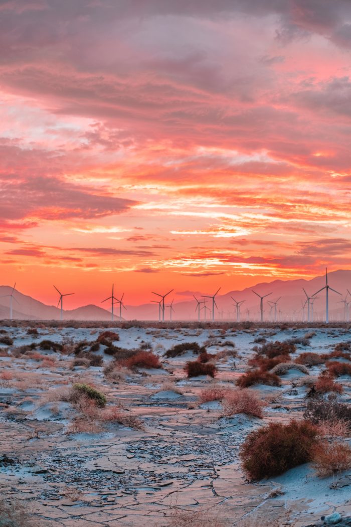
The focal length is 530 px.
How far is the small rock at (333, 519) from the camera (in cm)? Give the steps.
Endpoints: (324, 522), (341, 515)
Physical span ≈ 25.0 cm
Span in the image = √((341 − 324)² + (522 − 515)²) = 18 px
Depth = focal length × physical span / span in the image = 530 × 25.0 / 18 = 736.1 cm
